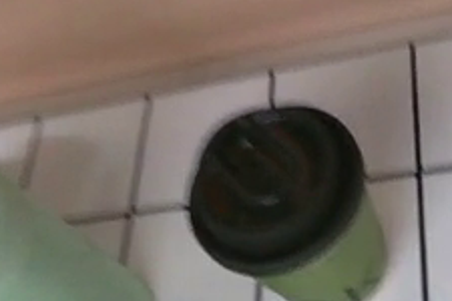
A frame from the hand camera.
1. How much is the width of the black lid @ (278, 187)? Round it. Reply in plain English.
Roughly 3 inches.
